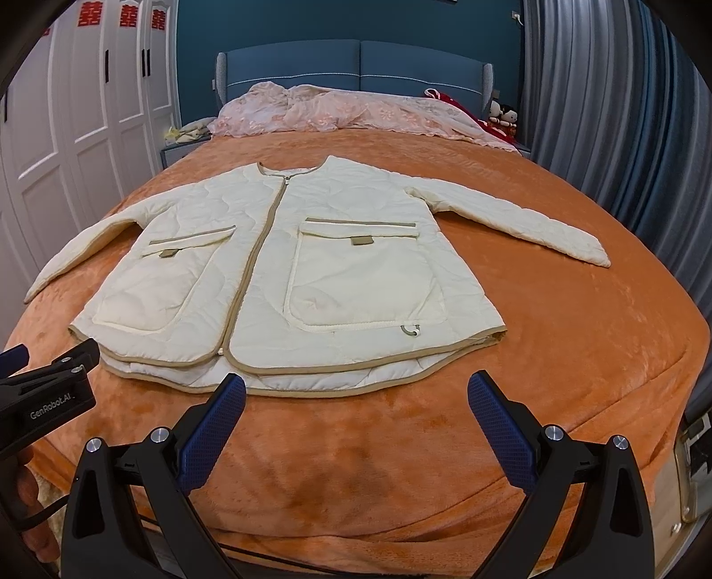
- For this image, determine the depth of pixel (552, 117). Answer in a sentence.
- Relative to the camera, pixel (552, 117) sits at a depth of 121.0 cm.
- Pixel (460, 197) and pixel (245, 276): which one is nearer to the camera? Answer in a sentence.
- Of pixel (460, 197) and pixel (245, 276), nearest the camera position is pixel (245, 276).
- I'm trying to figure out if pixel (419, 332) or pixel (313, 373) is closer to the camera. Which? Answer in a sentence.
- Of the two, pixel (419, 332) and pixel (313, 373), the one nearest the camera is pixel (313, 373).
